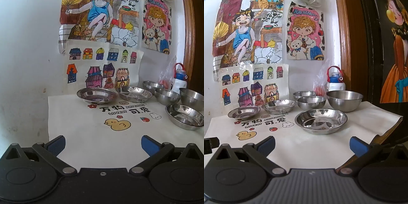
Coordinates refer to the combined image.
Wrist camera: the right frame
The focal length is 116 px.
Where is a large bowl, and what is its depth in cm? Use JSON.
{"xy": [344, 100], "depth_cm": 43.0}
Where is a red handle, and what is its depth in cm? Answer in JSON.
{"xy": [328, 74], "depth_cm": 64.6}
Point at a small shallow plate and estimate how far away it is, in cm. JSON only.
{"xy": [244, 111], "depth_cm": 49.8}
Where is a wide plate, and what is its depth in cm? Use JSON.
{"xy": [320, 121], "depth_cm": 40.1}
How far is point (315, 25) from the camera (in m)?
0.606
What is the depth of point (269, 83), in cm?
57.6
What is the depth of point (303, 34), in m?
0.592
